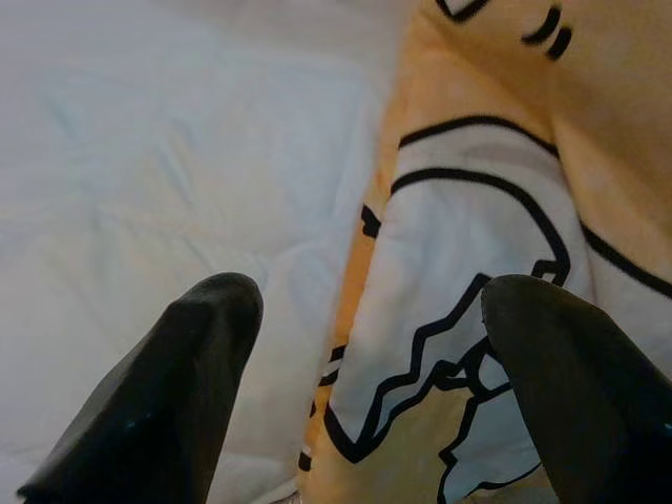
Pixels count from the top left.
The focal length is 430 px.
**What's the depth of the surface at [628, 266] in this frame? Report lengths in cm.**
Around 17.7 centimeters

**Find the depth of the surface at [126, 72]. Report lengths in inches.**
Around 9.8 inches

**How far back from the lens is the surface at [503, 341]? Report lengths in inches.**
Around 3.8 inches

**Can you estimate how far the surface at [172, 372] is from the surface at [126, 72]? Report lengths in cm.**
Around 24.5 centimeters

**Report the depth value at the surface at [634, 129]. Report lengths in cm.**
Around 15.9 centimeters

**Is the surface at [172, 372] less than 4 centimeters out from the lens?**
No

